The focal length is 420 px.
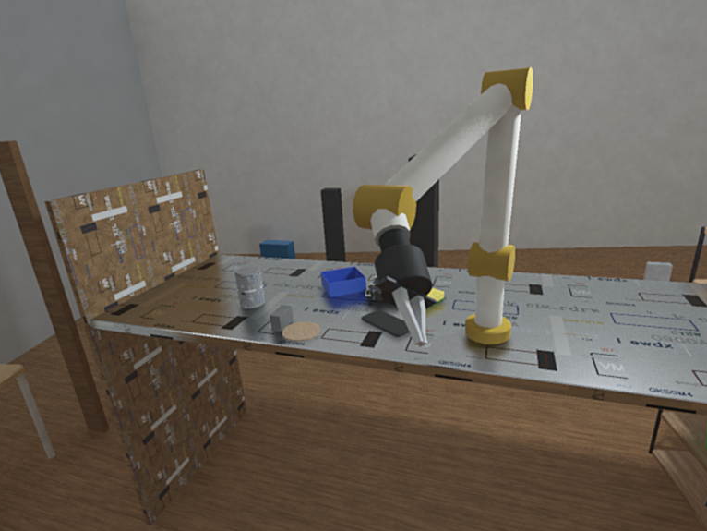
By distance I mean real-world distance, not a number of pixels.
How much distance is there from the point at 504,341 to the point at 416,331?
470 mm

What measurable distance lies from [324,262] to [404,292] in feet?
3.270

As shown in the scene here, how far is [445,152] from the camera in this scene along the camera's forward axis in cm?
77.4

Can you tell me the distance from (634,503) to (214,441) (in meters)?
1.649

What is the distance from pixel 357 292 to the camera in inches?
51.65

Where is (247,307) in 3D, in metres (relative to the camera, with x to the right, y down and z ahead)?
(-0.312, 0.126, 1.238)

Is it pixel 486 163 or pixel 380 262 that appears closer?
pixel 380 262

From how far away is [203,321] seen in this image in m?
1.180

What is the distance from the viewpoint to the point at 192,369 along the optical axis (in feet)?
5.489

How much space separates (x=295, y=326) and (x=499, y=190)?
23.87 inches

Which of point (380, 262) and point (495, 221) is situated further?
point (495, 221)

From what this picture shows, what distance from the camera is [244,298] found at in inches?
48.40

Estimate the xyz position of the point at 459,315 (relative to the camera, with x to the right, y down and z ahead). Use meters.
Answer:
(0.285, 0.134, 1.125)

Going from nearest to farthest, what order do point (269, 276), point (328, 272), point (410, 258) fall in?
point (410, 258), point (328, 272), point (269, 276)

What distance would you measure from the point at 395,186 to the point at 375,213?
62 mm

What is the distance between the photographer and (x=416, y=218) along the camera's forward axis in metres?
2.502

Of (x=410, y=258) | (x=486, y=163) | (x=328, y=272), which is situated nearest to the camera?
(x=410, y=258)

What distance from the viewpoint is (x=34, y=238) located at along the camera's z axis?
1667 millimetres

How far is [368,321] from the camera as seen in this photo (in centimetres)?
110.7

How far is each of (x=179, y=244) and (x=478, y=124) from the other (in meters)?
1.187

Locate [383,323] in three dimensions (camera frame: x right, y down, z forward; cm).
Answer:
(7.8, 15.2, 108.9)

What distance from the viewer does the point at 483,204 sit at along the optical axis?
3.043 ft
